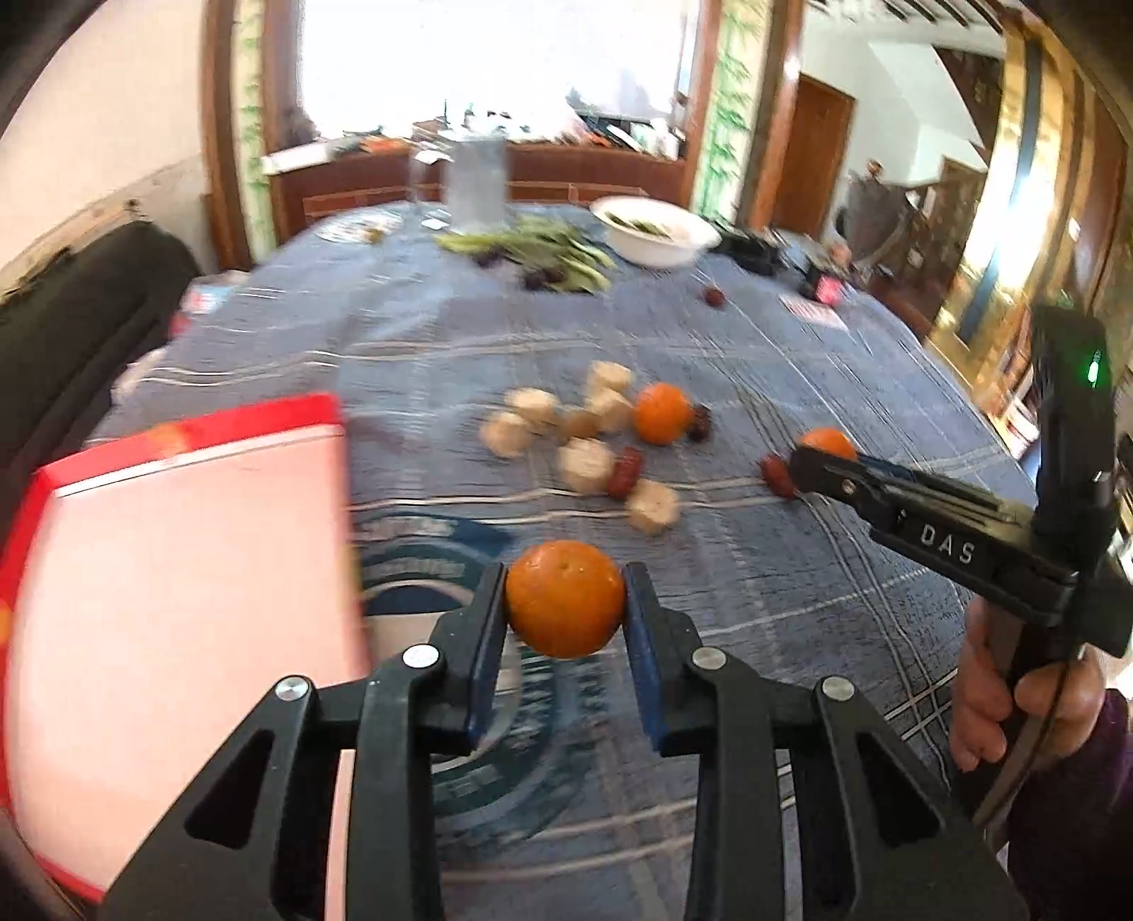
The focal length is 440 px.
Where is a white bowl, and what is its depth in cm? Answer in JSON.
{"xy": [690, 232], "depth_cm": 47.9}
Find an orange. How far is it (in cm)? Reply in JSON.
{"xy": [564, 593], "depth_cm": 10.1}
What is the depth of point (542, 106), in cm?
87.4
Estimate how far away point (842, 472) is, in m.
0.154
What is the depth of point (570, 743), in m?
0.138
